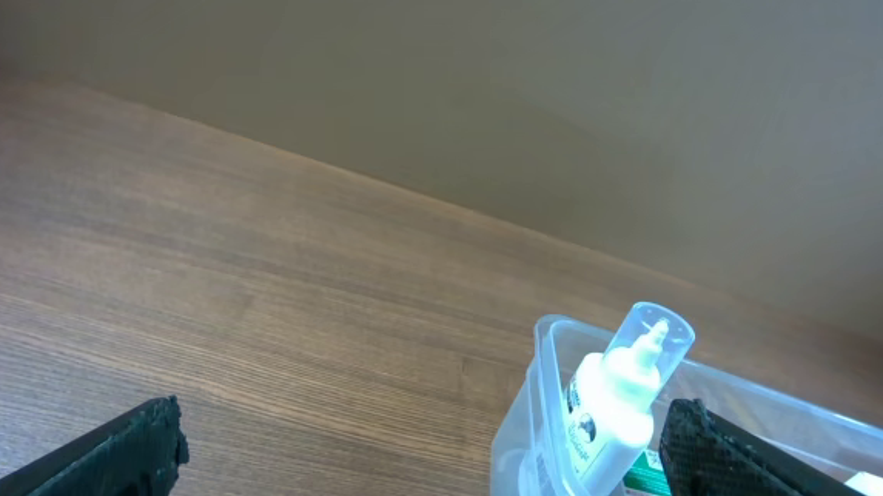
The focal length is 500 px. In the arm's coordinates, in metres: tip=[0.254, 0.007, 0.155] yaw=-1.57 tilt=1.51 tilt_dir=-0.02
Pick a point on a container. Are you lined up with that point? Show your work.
Container: pixel (822, 436)
Spot straight below the gripper: below the image
Gap right in the image: about 0.289 m
Gap up in the image: about 0.142 m
Image right, in the arm's axes = (cos(yaw), sin(yaw)) = (cos(-1.57), sin(-1.57)) = (0.001, -1.000)
Image up, in the arm's axes = (-sin(yaw), cos(yaw)) = (1.000, 0.001)
Move = gap right * image right + gap up * image up = 0.289 * (0.001, -1.000) + 0.142 * (1.000, 0.001) = (0.142, -0.289) m
Target = tip + move = (0.254, 0.007) + (0.142, -0.289) = (0.396, -0.282) m
Length of the move = sqrt(0.142^2 + (-0.289)^2) = 0.322 m
Lined up (within 0.02 m)? 0.322 >= 0.02, so no
